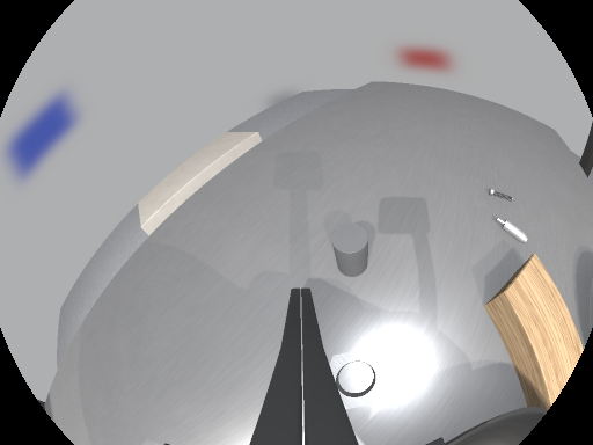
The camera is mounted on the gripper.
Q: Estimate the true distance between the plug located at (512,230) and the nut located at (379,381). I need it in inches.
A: The distance separating the plug located at (512,230) and the nut located at (379,381) is roughly 7.6 in.
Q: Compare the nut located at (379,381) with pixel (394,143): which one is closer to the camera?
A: Between the nut located at (379,381) and pixel (394,143), the lens is nearest to the nut located at (379,381).
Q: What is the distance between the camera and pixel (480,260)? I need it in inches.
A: In camera coordinates, pixel (480,260) has a depth of 4.7 in.
